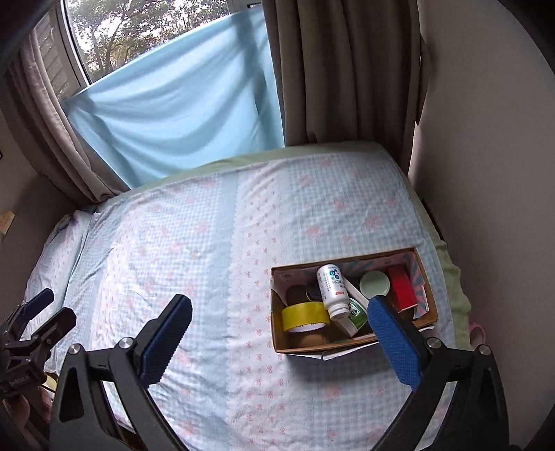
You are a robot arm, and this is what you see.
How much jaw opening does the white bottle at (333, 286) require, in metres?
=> 0.047 metres
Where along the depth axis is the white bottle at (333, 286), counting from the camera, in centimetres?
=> 38.5 centimetres
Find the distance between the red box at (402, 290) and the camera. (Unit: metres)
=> 0.399 metres
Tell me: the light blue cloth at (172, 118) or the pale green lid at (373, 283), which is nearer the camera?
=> the pale green lid
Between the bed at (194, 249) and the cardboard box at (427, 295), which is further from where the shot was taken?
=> the bed
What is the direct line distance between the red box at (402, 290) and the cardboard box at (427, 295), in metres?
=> 0.067 metres
